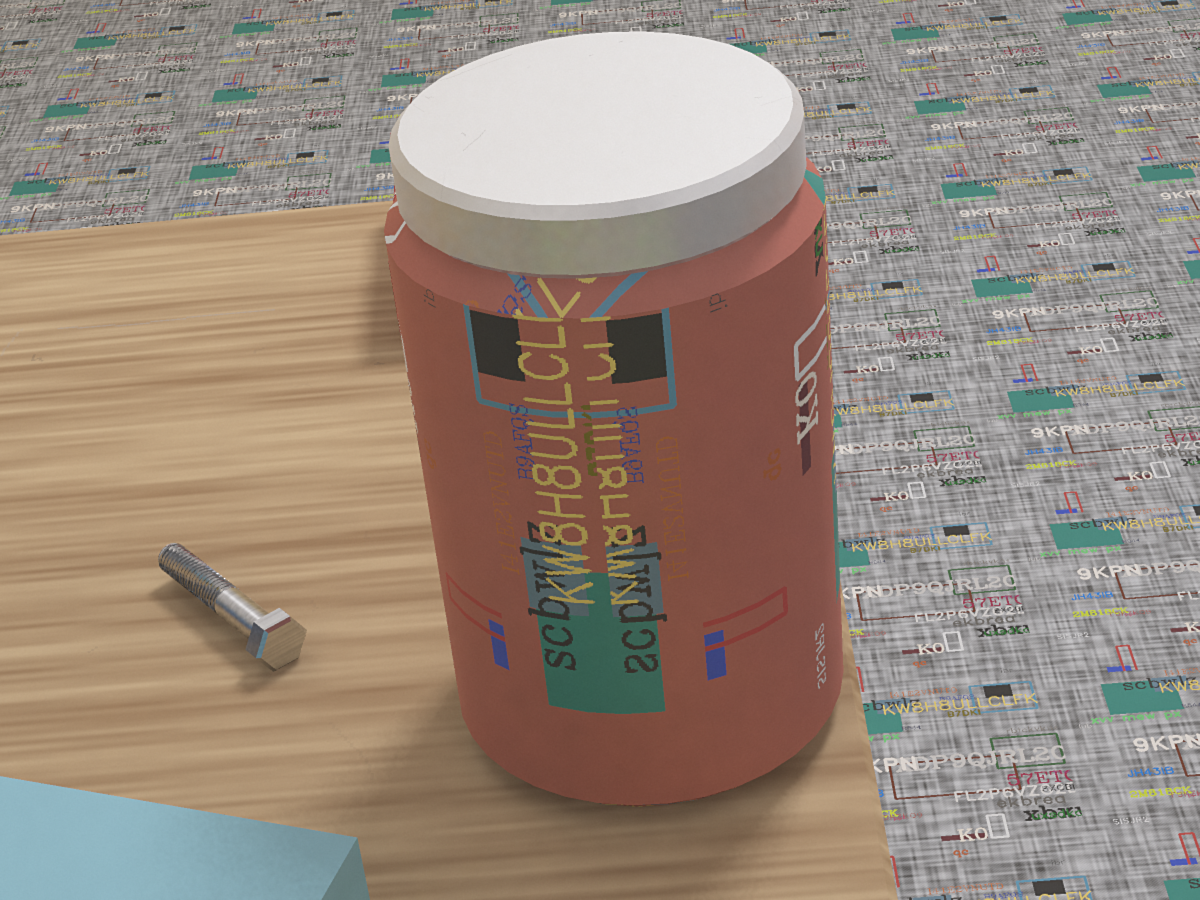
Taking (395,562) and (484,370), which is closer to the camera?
(484,370)

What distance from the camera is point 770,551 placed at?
0.444m

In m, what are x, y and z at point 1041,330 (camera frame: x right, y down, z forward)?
(0.461, -0.125, 2.337)

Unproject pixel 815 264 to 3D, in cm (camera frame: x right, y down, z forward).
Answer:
(4.1, -3.5, 42.7)

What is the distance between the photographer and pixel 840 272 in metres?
2.476

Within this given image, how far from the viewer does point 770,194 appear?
410mm

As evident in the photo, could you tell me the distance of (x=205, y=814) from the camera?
0.425 metres

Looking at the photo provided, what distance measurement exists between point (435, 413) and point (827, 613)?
3.81 inches

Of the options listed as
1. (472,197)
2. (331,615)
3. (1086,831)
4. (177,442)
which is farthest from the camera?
(1086,831)

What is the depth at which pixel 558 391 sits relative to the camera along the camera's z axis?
0.412 m

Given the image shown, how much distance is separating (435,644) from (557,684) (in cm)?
8.0

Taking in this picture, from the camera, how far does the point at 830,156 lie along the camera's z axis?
271.3 cm

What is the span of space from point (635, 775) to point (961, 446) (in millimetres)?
1745

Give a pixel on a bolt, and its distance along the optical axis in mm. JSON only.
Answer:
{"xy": [236, 608], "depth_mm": 531}

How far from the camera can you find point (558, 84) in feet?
1.441

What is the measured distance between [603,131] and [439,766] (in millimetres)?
153

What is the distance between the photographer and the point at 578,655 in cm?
44.7

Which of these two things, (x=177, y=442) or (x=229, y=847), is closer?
(x=229, y=847)
